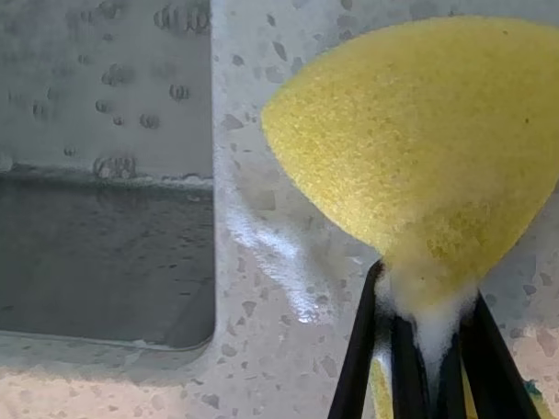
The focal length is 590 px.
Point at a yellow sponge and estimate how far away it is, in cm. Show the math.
Pixel: (418, 126)
Edge pixels: (336, 222), (558, 28)
Size in the image = sqrt((558 - 336)^2 + (222 - 28)^2) = 295 px
Real size ≈ 5.5 cm
Depth = focal length * real size / size in the image = 590 * 5.5 / 295 = 11.0 cm
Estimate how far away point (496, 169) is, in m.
0.109
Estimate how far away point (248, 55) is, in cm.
13.1
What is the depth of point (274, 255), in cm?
14.3
